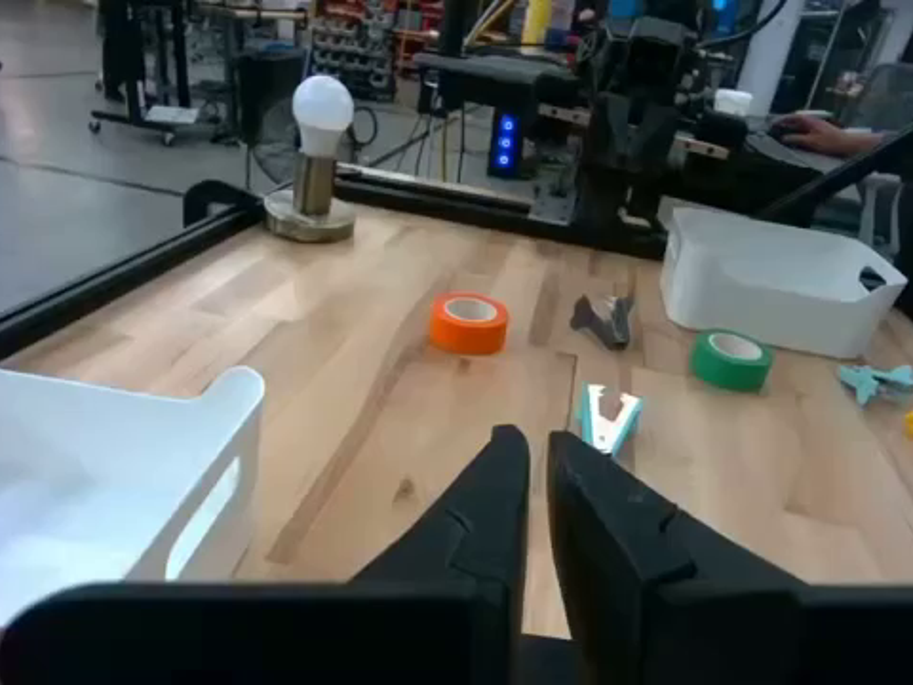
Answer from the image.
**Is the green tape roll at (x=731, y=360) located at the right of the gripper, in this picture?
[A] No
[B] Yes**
B

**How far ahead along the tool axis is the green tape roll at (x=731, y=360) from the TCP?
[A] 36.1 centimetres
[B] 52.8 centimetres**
A

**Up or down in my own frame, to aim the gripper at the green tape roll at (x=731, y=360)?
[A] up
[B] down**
B

